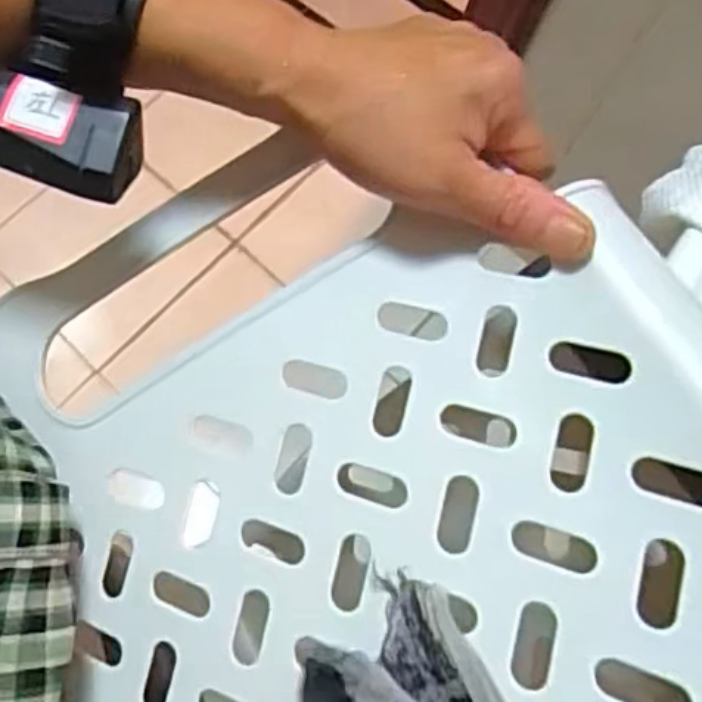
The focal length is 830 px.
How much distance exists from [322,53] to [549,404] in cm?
13.1

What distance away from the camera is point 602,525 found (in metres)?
0.269

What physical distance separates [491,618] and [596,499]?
0.154 ft

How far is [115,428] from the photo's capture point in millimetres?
318

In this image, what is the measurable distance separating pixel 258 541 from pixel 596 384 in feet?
0.396

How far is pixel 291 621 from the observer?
29.1 cm

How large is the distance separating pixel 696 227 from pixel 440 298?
0.199m

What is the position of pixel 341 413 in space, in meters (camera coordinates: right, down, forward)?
(-0.005, 0.019, 0.294)

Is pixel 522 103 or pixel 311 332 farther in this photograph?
pixel 311 332

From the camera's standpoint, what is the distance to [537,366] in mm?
280

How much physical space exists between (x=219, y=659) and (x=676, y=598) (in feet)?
0.462

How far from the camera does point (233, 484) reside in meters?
0.303

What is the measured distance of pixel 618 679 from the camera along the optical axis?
264 mm

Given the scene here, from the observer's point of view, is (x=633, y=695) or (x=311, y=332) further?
(x=311, y=332)

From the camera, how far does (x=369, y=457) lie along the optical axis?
291 mm

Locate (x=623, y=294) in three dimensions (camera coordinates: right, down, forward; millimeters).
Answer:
(80, -20, 275)

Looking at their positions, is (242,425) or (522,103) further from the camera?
(242,425)

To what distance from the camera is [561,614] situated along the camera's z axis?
0.270 meters

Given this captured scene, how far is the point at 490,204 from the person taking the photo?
270mm

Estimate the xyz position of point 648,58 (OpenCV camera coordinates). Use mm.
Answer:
(278, -284, 820)

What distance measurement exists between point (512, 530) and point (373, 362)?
0.065m
